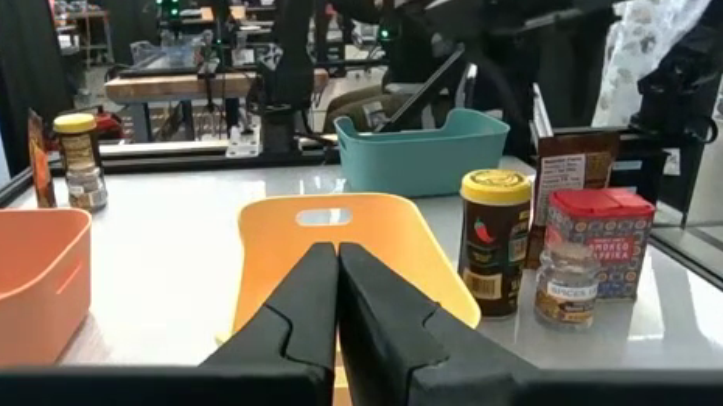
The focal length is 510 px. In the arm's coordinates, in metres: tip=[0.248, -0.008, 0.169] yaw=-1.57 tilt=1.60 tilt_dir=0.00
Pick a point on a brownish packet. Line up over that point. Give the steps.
Brownish packet: at (576, 159)
Going straight down, the gripper lands: below the image
Error right in the image ≈ 0.222 m
Error up in the image ≈ 0.307 m
Image right, in the arm's axes = (cos(yaw), sin(yaw)) = (cos(-1.57), sin(-1.57)) = (0.001, -1.000)
Image up, in the arm's axes = (-sin(yaw), cos(yaw)) = (1.000, 0.001)
Move = error right · image right + error up · image up = 0.222 · (0.001, -1.000) + 0.307 · (1.000, 0.001) = (0.307, -0.222) m
Target = tip + move = (0.248, -0.008) + (0.307, -0.222) = (0.555, -0.230) m
Distance to move = √(0.307² + (-0.222)²) = 0.379 m
Lined up before moving (within 0.02 m)? 0.379 ≥ 0.02, so no
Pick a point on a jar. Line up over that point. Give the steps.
Jar: at (496, 190)
Going straight down, the gripper lands: below the image
Error right in the image ≈ 0.130 m
Error up in the image ≈ 0.240 m
Image right, in the arm's axes = (cos(yaw), sin(yaw)) = (cos(-1.57), sin(-1.57)) = (0.001, -1.000)
Image up, in the arm's axes = (-sin(yaw), cos(yaw)) = (1.000, 0.001)
Move = error right · image right + error up · image up = 0.130 · (0.001, -1.000) + 0.240 · (1.000, 0.001) = (0.240, -0.130) m
Target = tip + move = (0.248, -0.008) + (0.240, -0.130) = (0.488, -0.138) m
Distance to move = √(0.240² + (-0.130)²) = 0.273 m
Lined up before moving (within 0.02 m)? 0.273 ≥ 0.02, so no
